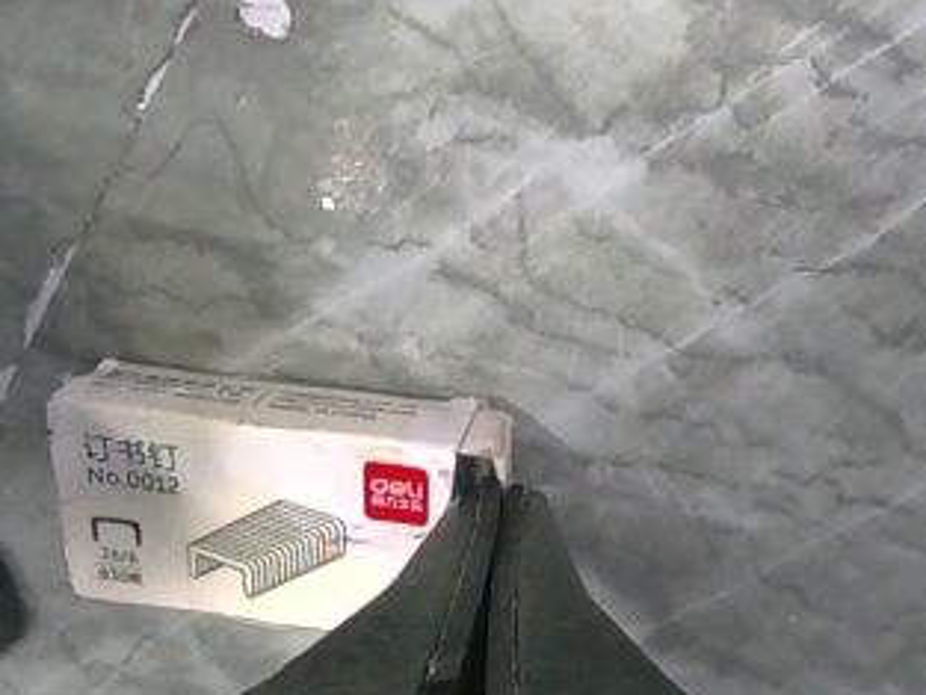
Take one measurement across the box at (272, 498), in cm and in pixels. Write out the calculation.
Physical size ≈ 3.2 cm
Edge pixels: (260, 619), (284, 387)
Size in the image = √((284 − 260)² + (619 − 387)²) = 233 px
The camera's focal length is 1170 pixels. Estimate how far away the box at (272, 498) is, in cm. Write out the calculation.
Distance from the camera = focal length × physical size ÷ size in the image = 1170 × 3.2 ÷ 233 = 16.1 cm
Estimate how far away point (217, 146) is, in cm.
15.3
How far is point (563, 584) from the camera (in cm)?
10.8
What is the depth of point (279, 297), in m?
0.160
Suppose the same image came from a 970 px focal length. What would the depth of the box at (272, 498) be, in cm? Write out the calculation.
Distance from the camera = focal length × physical size ÷ size in the image = 970 × 3.2 ÷ 233 = 13.3 cm
